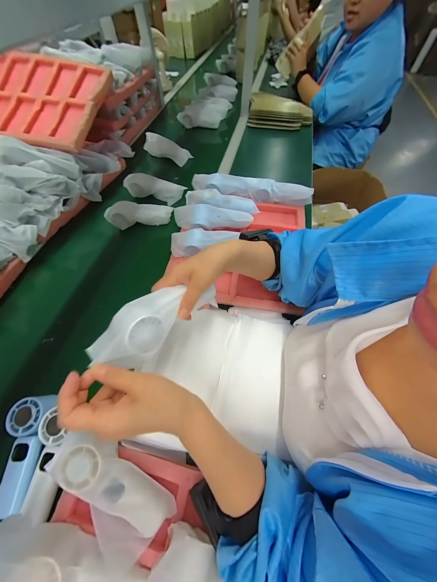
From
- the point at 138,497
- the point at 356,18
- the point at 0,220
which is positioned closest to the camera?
the point at 138,497

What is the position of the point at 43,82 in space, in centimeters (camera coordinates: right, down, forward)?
(-53.5, -63.8, 62.8)

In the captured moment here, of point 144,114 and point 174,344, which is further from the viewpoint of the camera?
point 144,114

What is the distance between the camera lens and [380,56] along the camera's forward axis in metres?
0.868

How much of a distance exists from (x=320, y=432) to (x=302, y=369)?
0.077 meters

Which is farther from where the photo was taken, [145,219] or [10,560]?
[145,219]

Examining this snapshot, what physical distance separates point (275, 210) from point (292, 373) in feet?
1.585

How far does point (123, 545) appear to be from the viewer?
0.269 metres

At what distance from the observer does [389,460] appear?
0.160 m

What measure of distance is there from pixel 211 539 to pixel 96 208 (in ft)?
2.695

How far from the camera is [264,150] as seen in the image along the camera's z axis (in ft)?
3.070

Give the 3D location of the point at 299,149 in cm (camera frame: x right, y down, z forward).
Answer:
(38.1, -66.7, 97.1)

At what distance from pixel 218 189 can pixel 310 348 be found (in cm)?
51.1

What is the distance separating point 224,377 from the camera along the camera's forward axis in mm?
353

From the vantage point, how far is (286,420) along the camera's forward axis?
0.298m

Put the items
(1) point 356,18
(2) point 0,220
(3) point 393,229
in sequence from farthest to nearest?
1. (1) point 356,18
2. (2) point 0,220
3. (3) point 393,229

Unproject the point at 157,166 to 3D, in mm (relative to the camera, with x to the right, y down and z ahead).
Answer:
(-248, -506, 835)

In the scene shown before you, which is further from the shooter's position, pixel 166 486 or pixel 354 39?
pixel 354 39

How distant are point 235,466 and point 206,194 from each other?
58.0cm

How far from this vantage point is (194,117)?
904mm

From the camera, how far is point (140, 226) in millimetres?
618

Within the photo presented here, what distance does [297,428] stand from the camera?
0.889 ft

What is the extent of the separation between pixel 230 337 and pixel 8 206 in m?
0.630
